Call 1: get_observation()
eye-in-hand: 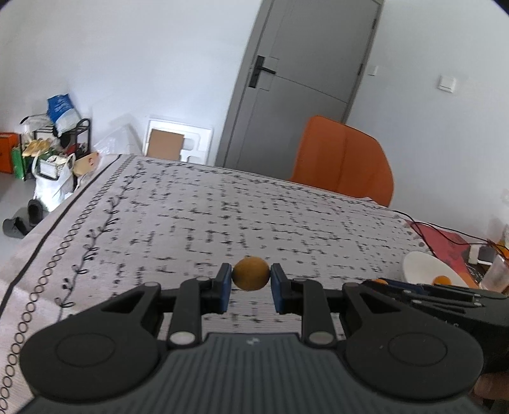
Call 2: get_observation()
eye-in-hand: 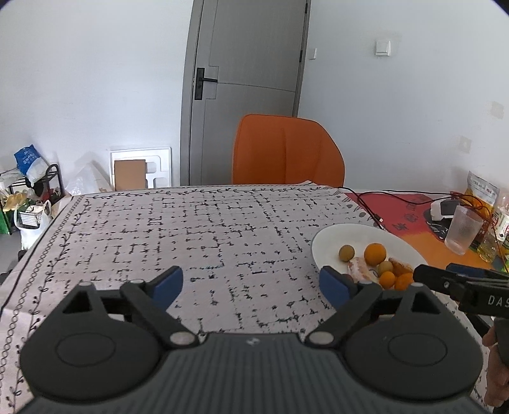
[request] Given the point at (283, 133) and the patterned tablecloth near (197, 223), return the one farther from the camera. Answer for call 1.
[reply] The point at (283, 133) is more distant.
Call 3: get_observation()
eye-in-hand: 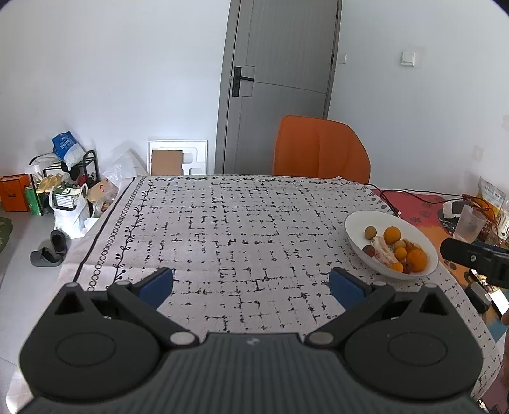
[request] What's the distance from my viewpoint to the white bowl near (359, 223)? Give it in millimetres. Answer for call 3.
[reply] Approximately 447 millimetres.
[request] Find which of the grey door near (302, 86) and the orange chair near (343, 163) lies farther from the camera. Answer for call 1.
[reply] Looks like the grey door.
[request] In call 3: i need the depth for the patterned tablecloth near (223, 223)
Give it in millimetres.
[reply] That's 432 millimetres.
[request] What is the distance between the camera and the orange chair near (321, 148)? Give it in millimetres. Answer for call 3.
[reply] Somewhere near 954 millimetres.
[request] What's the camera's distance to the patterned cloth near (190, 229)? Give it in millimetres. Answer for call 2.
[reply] About 382 millimetres from the camera.
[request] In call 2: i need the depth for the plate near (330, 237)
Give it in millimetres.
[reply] About 362 millimetres.
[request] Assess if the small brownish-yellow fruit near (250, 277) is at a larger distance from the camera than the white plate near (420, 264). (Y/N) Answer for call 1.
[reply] N
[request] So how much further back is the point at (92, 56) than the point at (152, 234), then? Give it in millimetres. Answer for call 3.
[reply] 798 millimetres behind.
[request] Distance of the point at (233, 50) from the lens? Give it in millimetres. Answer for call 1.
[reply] It's roughly 1286 millimetres from the lens.
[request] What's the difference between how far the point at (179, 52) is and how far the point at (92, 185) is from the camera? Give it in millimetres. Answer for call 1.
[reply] The gap is 941 millimetres.
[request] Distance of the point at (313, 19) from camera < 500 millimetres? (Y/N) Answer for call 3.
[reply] N
